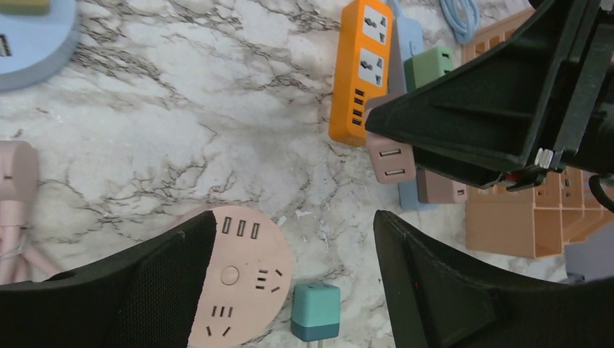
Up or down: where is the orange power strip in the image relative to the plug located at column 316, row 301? up
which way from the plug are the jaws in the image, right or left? left
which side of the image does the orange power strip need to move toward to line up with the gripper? left
